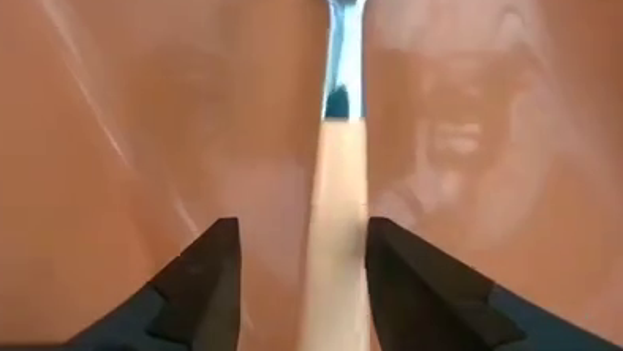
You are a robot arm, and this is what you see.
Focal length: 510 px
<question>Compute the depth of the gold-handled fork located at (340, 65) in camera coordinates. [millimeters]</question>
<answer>125 millimeters.</answer>
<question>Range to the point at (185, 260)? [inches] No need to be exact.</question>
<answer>3 inches.</answer>
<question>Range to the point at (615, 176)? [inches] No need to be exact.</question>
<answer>5 inches.</answer>
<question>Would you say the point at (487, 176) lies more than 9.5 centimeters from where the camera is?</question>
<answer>Yep.</answer>
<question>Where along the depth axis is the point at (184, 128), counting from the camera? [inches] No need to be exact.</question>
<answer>5 inches.</answer>
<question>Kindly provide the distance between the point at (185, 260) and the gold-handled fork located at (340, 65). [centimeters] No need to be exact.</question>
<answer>6 centimeters.</answer>
